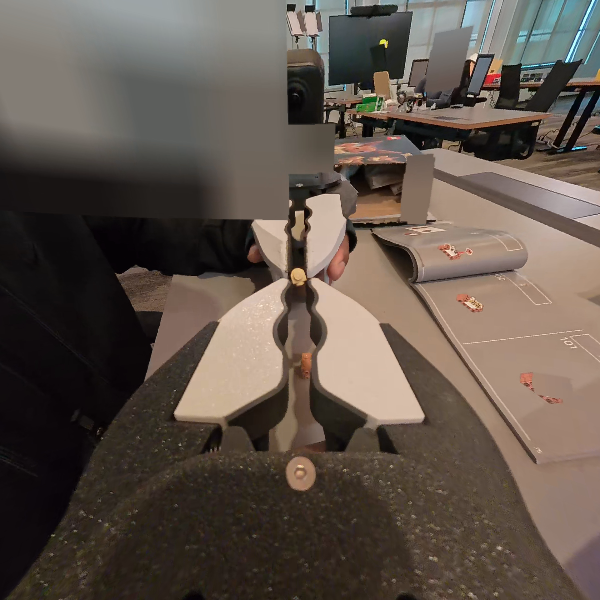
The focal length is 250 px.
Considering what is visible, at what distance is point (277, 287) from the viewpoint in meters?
0.116

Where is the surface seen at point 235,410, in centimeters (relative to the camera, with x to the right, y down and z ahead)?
(-1.7, 2.8, 6.5)

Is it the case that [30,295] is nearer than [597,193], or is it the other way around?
[30,295]

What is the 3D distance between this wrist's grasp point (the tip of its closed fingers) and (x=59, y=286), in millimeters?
213

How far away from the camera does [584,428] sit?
0.563ft

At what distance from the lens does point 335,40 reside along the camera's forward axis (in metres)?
4.610

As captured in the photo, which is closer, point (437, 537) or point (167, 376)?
point (437, 537)

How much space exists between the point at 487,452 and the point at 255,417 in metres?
0.056

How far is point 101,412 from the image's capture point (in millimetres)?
208

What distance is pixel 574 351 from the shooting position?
0.217 m

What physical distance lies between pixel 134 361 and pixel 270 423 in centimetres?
25.4

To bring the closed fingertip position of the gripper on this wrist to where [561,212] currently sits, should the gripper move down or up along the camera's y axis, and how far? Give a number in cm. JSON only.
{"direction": "up", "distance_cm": 13.3}

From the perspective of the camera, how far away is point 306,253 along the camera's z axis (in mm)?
147

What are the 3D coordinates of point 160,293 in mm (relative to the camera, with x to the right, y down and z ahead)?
(-947, -46, 1708)

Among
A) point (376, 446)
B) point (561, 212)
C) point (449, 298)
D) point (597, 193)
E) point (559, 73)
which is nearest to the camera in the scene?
point (376, 446)

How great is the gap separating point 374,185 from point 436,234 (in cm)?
23.0

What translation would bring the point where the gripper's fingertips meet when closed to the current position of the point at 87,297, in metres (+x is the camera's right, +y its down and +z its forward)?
(-0.200, 0.007, 0.094)

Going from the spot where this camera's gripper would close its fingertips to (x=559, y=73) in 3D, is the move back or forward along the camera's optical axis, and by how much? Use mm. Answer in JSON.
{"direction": "forward", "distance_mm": 1879}

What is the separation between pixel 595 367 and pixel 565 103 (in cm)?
733.4

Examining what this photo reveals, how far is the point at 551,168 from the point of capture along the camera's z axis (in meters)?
3.018

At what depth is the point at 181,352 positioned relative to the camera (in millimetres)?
81

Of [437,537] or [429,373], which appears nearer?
[437,537]

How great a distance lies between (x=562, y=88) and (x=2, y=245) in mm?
3357

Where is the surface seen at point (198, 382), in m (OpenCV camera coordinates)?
(-0.029, 0.023, 0.072)

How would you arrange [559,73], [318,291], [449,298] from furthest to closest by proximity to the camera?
[559,73]
[449,298]
[318,291]

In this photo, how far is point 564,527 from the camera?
0.453 ft

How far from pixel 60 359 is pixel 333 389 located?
0.226 m
